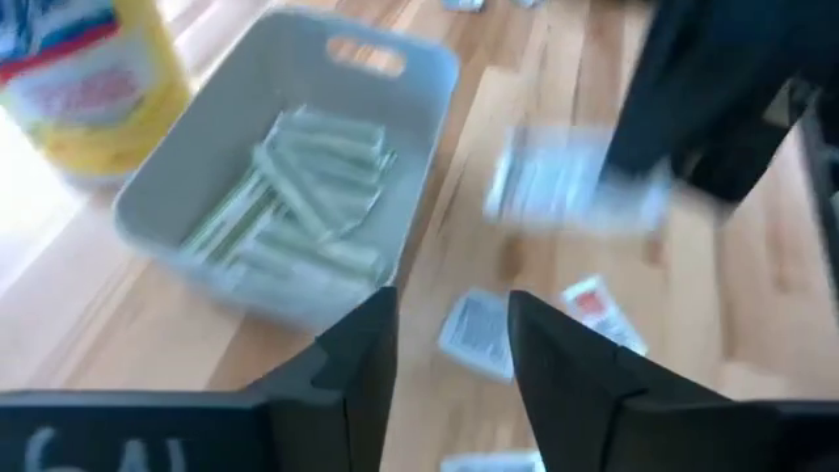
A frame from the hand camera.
- How far forward, along the gripper's axis, is the white packet seen at [473, 341] from the tips of the jaws? Give it in cm.
- 13.7cm
- Camera frame question: should the TCP go up or down to point at the white packet seen at [473, 341]?
- Down
- How far left or right should I steer the arm to line up with the white packet seen at [473, 341]? Give it in cm.
- 2.2cm to the right
